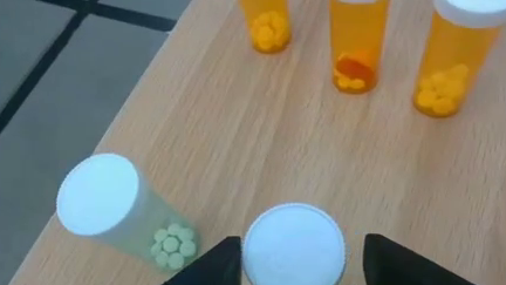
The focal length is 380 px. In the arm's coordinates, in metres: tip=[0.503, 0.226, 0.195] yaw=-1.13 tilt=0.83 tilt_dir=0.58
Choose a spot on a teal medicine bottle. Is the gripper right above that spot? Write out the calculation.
Teal medicine bottle: pixel (292, 259)
Going straight down, the gripper lands at: (302, 252)
Error right in the picture ≈ -0.002 m
Error up in the picture ≈ -0.007 m
Picture right, in the arm's axes = (cos(yaw), sin(yaw)) = (cos(-1.13), sin(-1.13)) = (0.427, -0.904)
Picture up, in the arm's axes = (-sin(yaw), cos(yaw)) = (0.904, 0.427)
Move = error right × picture right + error up × picture up = -0.002 × (0.427, -0.904) + (-0.007) × (0.904, 0.427) = (-0.007, -0.001) m
Target = tip + move = (0.503, 0.226) + (-0.007, -0.001) = (0.496, 0.225) m
Length of the move = √((-0.007)² + (-0.001)²) = 0.007 m
Lined up (within 0.02 m)? 0.007 < 0.02, so yes
